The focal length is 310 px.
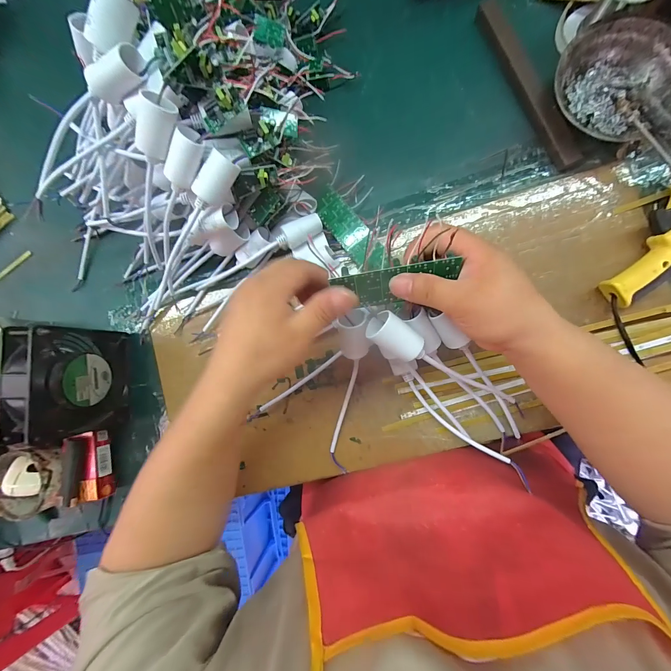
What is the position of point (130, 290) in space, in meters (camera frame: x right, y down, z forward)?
(-0.282, -0.061, 0.420)

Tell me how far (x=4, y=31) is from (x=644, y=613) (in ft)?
3.159

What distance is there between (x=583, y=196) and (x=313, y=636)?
1.534ft

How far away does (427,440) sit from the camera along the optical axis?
1.156 ft

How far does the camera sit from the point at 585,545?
21.9cm

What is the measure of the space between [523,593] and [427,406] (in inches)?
6.58

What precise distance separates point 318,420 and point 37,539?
41.8cm

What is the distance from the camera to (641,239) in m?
0.322

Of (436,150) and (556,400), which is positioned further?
(436,150)

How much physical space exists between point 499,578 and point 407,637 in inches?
3.32

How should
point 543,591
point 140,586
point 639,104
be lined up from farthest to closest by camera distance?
1. point 639,104
2. point 140,586
3. point 543,591

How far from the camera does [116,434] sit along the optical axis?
0.401 meters

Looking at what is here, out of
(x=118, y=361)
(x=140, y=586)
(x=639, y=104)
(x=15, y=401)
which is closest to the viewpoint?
(x=140, y=586)

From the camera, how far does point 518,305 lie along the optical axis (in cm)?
22.3

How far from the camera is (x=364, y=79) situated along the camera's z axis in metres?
0.375

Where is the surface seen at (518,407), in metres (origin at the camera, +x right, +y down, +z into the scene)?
(0.196, 0.078, 0.328)

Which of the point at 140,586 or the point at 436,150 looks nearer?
the point at 140,586

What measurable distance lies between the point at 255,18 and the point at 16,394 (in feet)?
1.541

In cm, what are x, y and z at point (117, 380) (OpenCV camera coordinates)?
(-28.2, 5.8, 39.6)

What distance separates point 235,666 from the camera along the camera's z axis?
19.6cm

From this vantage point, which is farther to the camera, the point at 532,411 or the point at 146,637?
the point at 532,411

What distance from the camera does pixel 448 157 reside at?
36.2cm

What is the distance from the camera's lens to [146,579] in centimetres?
25.0
